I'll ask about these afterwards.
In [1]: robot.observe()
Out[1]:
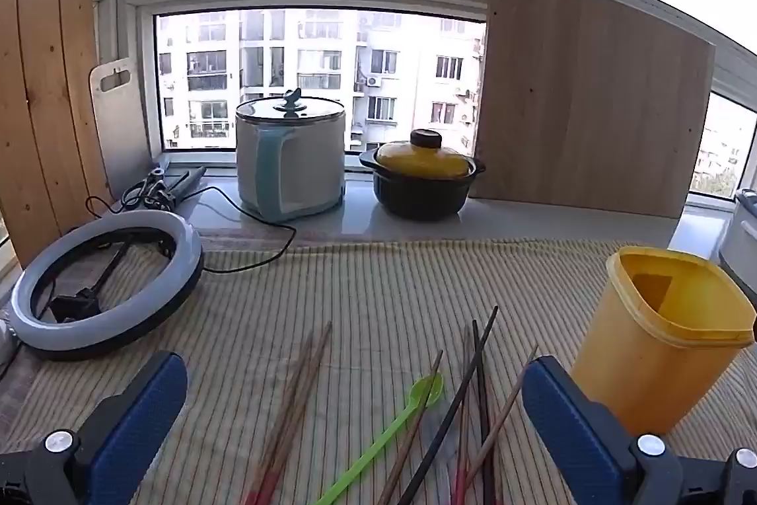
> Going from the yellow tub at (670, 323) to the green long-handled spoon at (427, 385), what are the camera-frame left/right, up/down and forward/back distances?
0.140 m left, then 0.070 m down, then 0.131 m forward.
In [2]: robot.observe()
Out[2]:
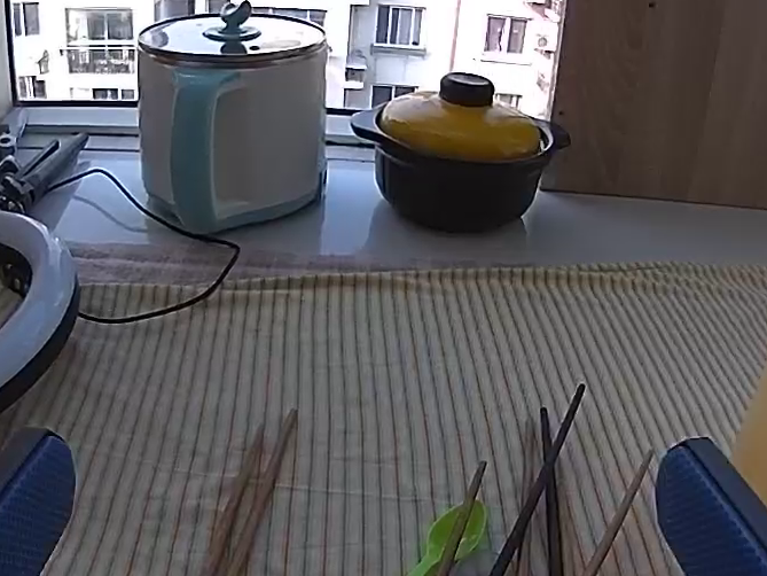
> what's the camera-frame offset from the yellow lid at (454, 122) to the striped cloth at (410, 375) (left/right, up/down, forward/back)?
0.050 m left, then 0.187 m down, then 0.151 m back.
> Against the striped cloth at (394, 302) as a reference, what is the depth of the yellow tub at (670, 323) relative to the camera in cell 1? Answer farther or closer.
Closer.
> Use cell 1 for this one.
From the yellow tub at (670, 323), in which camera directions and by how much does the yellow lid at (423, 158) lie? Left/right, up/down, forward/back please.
0.097 m left, then 0.175 m up, then 0.389 m forward.
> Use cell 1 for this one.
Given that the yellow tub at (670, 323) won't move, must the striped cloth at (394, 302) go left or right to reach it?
Right.
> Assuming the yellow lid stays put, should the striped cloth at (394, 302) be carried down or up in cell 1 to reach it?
Up.
